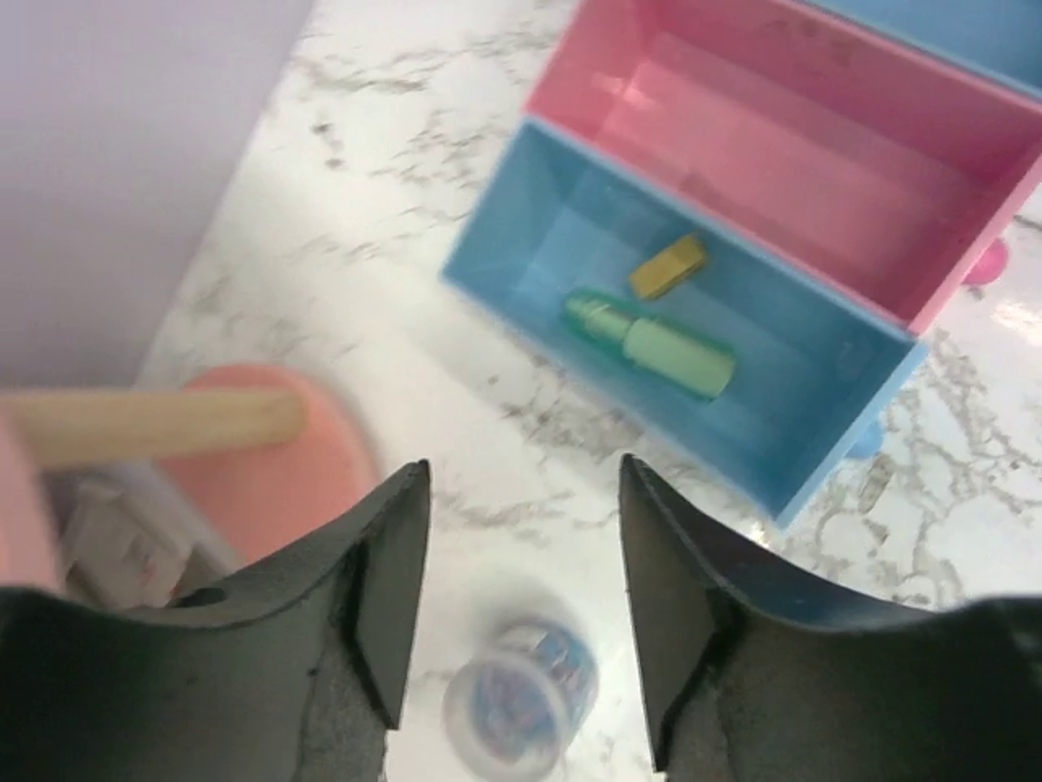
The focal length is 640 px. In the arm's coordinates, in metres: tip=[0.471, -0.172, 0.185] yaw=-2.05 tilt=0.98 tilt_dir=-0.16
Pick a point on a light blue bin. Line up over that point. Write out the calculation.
Light blue bin: at (562, 220)
Going straight down, the gripper lands at: (680, 440)
Gap right in the image ≈ -0.055 m
Gap up in the image ≈ 0.110 m
Image right, in the arm's axes = (cos(yaw), sin(yaw)) = (cos(-2.05), sin(-2.05)) = (-0.461, -0.887)
Image up, in the arm's axes = (-sin(yaw), cos(yaw)) = (0.887, -0.461)
Move = gap right · image right + gap up · image up = -0.055 · (-0.461, -0.887) + 0.110 · (0.887, -0.461) = (0.123, -0.002) m
Goal = tip + move = (0.471, -0.172) + (0.123, -0.002) = (0.594, -0.174) m
Distance to move = √(0.123² + (-0.002)²) = 0.123 m
Lined up before moving (within 0.02 m)? 0.123 ≥ 0.02, so no
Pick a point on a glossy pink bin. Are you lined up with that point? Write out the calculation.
Glossy pink bin: at (873, 163)
Going straight down, the gripper lands at: (680, 440)
Gap right in the image ≈ 0.084 m
Gap up in the image ≈ 0.117 m
Image right, in the arm's axes = (cos(yaw), sin(yaw)) = (cos(-2.05), sin(-2.05)) = (-0.461, -0.887)
Image up, in the arm's axes = (-sin(yaw), cos(yaw)) = (0.887, -0.461)
Move = gap right · image right + gap up · image up = 0.084 · (-0.461, -0.887) + 0.117 · (0.887, -0.461) = (0.065, -0.128) m
Goal = tip + move = (0.471, -0.172) + (0.065, -0.128) = (0.536, -0.300) m
Distance to move = √(0.065² + (-0.128)²) = 0.144 m
Lined up (within 0.02 m)? 0.144 ≥ 0.02, so no
